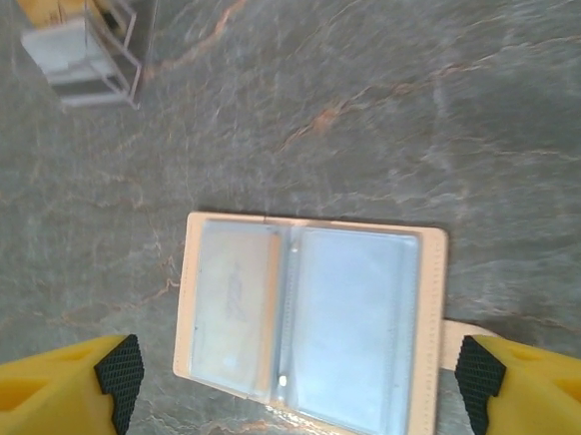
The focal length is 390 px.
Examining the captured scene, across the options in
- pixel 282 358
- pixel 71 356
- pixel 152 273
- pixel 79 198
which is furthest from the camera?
pixel 79 198

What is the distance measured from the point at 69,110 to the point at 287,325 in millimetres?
289

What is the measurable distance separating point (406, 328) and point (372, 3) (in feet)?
0.56

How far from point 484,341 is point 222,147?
0.21m

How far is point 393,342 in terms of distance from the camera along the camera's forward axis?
0.602 feet

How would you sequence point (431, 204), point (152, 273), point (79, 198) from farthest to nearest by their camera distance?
point (79, 198), point (152, 273), point (431, 204)

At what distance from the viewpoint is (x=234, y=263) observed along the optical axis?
23.1 centimetres

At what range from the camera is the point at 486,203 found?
0.17m

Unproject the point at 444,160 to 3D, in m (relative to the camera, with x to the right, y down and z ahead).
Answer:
(0.074, -0.027, 0.184)

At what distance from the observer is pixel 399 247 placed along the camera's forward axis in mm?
186

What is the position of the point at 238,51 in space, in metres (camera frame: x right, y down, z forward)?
(-0.035, -0.110, 0.256)

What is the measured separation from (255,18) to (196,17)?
55mm

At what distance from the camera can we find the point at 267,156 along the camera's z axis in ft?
0.78

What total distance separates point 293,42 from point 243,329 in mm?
173

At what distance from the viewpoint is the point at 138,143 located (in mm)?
299

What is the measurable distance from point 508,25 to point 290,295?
6.64 inches

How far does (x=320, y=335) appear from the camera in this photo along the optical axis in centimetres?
20.1

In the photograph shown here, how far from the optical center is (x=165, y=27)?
0.29 meters

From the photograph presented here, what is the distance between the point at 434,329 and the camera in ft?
0.58

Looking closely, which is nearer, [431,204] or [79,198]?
[431,204]

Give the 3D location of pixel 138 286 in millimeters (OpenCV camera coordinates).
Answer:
(-110, 50, 285)

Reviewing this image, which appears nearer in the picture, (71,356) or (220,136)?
(71,356)

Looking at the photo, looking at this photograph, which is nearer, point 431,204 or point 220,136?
point 431,204
